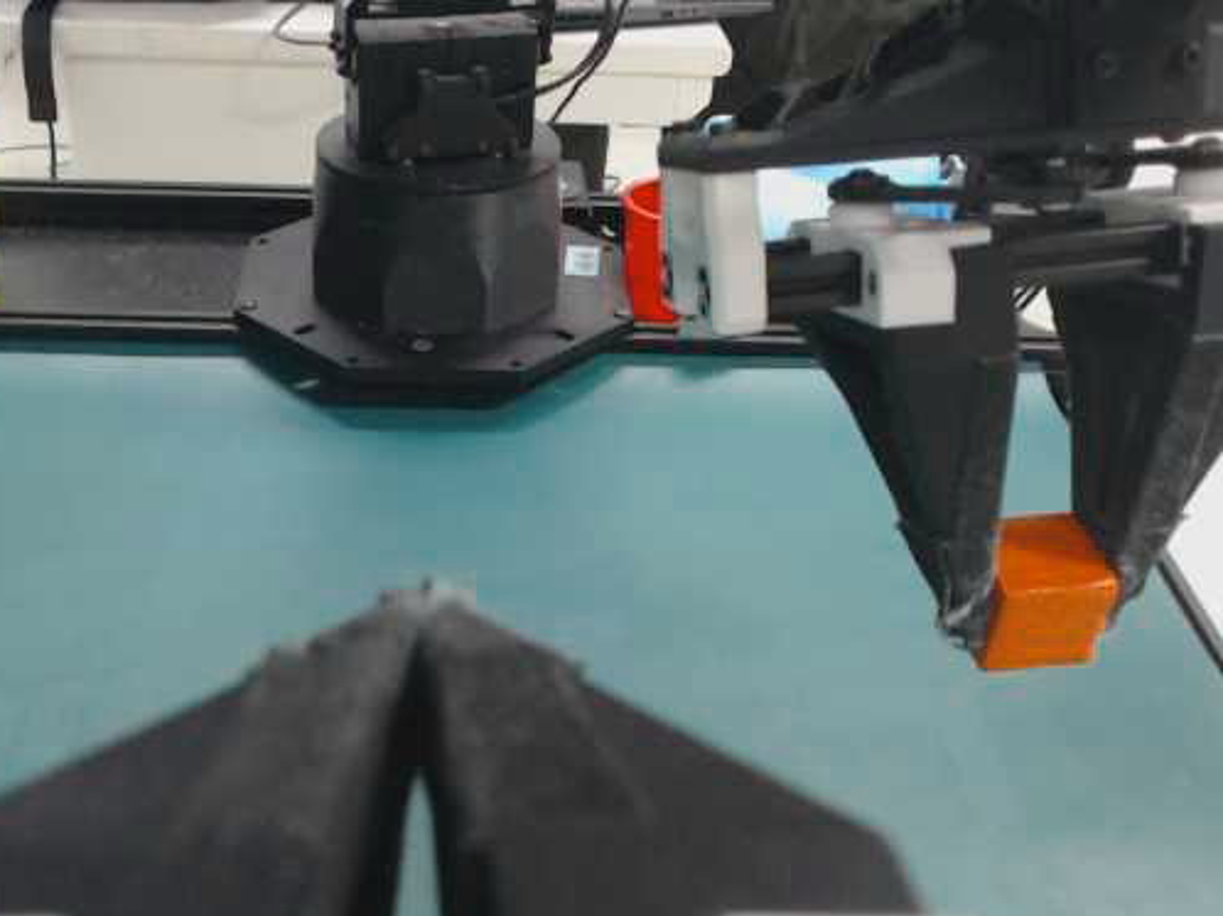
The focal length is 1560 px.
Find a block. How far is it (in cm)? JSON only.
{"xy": [1042, 590], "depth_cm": 31.7}
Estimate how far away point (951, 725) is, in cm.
57.6
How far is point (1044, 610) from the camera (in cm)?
32.0
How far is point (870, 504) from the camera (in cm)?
69.0
